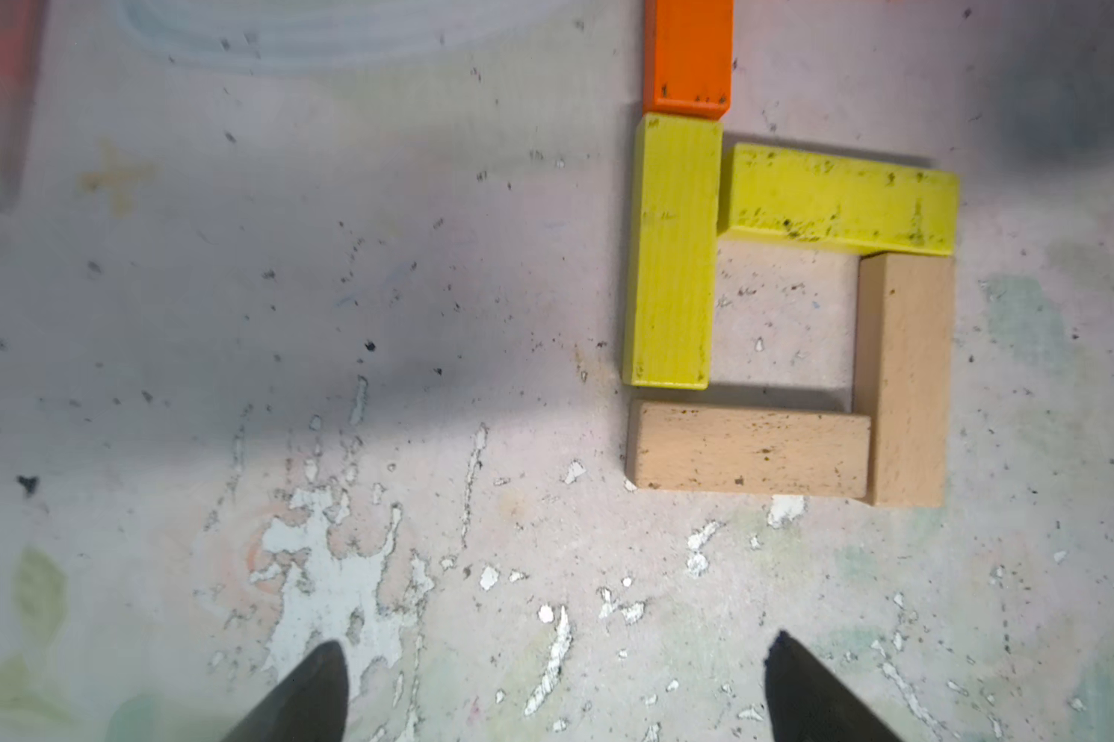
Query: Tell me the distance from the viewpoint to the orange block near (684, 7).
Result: About 174 mm
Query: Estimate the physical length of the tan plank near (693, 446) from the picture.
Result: About 91 mm
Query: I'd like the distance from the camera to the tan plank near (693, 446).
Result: About 178 mm
